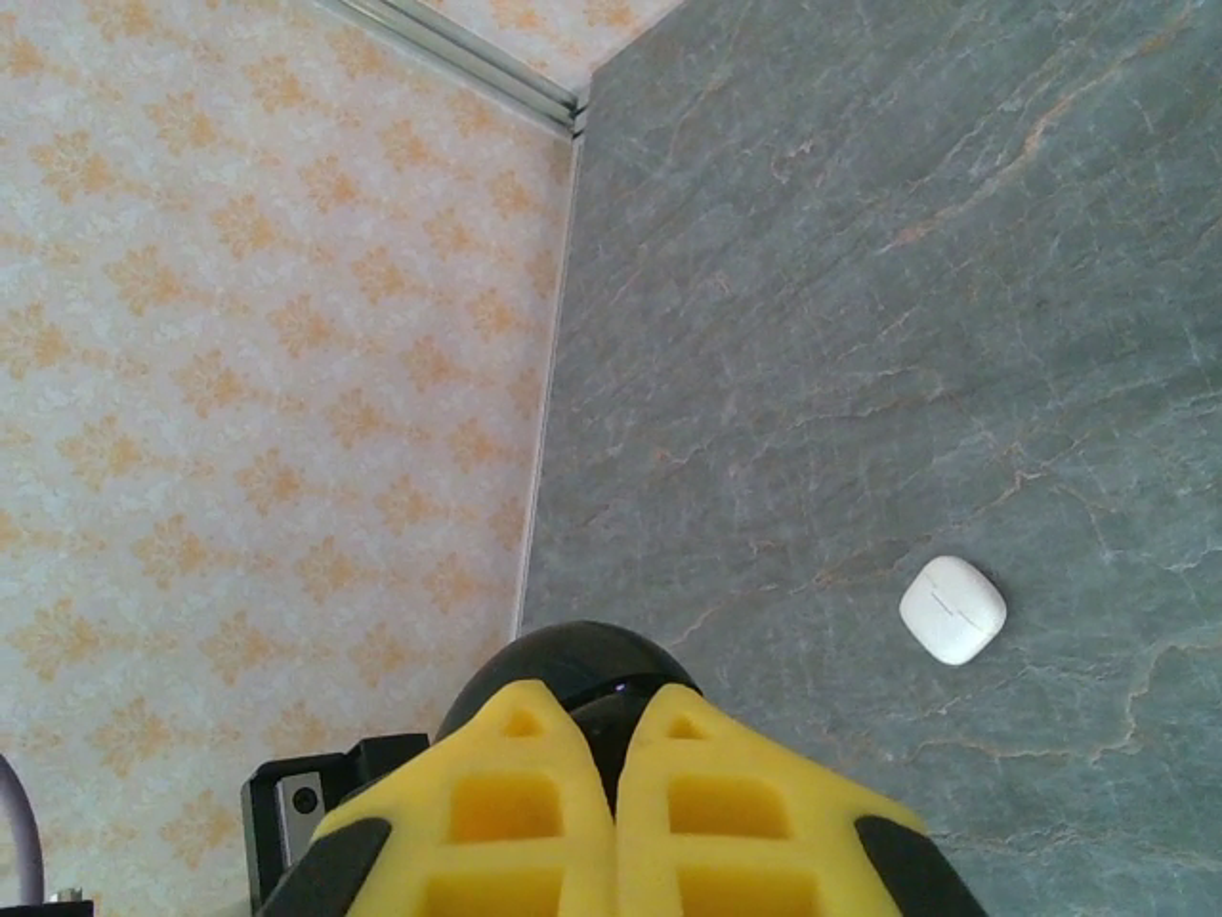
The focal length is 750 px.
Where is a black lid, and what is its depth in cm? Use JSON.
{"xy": [569, 660], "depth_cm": 10.9}
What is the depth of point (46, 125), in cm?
56.9
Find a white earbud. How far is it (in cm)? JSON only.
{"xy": [951, 610], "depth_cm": 35.6}
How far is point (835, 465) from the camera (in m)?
0.450
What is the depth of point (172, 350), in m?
0.610
